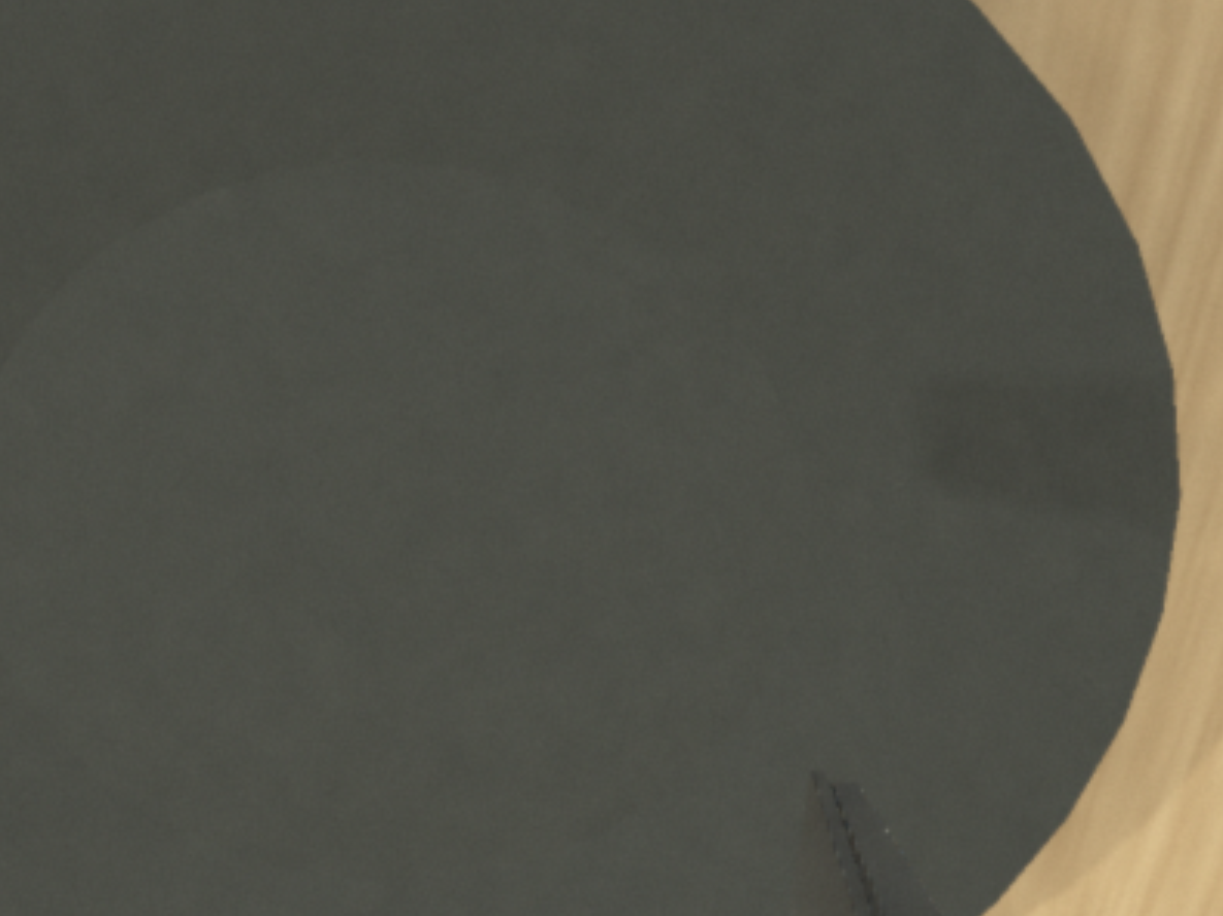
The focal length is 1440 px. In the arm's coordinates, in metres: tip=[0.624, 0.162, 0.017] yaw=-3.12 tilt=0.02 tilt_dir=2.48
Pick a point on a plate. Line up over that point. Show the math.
Plate: pixel (376, 437)
Going straight down, the gripper lands at: (389, 447)
Offset right in the image ≈ -0.002 m
Offset up in the image ≈ 0.001 m
Image right, in the arm's axes = (cos(yaw), sin(yaw)) = (cos(-3.12), sin(-3.12)) = (-1.000, -0.022)
Image up, in the arm's axes = (-sin(yaw), cos(yaw)) = (0.022, -1.000)
Move = offset right · image right + offset up · image up = -0.002 · (-1.000, -0.022) + 0.001 · (0.022, -1.000) = (0.002, -0.001) m
Goal = tip + move = (0.624, 0.162) + (0.002, -0.001) = (0.626, 0.161) m
Distance to move = √(0.002² + (-0.001)²) = 0.002 m
Lined up to begin with (within 0.02 m)? 0.002 < 0.02, so yes
